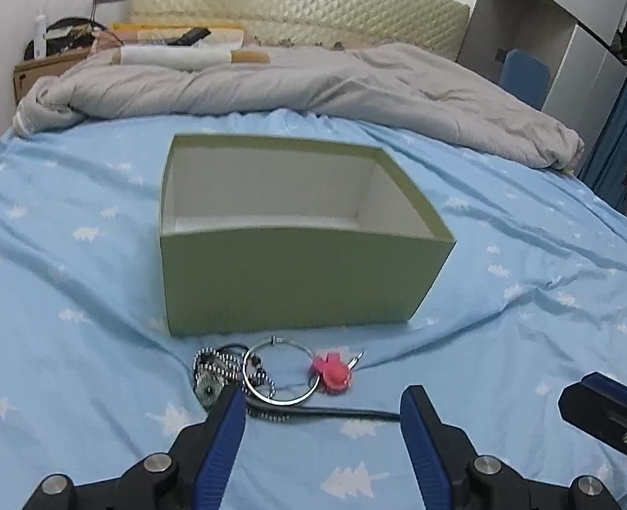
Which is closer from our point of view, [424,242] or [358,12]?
[424,242]

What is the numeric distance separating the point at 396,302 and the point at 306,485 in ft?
0.602

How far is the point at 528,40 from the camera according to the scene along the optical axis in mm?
1642

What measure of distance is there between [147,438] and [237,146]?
11.57 inches

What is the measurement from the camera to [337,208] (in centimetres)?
46.4

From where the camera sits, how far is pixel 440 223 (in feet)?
1.047

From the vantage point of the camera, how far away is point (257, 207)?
1.421 ft

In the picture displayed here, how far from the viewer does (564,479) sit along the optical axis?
232mm

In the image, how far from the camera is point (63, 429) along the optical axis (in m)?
0.199

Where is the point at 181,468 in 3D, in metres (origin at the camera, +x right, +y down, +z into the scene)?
(-0.031, 0.047, 0.069)

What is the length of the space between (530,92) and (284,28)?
4.217ft

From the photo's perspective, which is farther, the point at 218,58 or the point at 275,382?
the point at 218,58

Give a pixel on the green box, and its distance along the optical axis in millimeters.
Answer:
(294, 280), 285 millimeters

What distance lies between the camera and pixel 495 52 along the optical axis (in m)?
1.793

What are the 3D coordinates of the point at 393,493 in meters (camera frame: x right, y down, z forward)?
(0.058, 0.169, 0.217)

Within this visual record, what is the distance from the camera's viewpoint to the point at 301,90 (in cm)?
73.9

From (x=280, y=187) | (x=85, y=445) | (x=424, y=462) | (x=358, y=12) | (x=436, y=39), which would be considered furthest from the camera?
(x=436, y=39)

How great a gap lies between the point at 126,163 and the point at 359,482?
51.8 centimetres
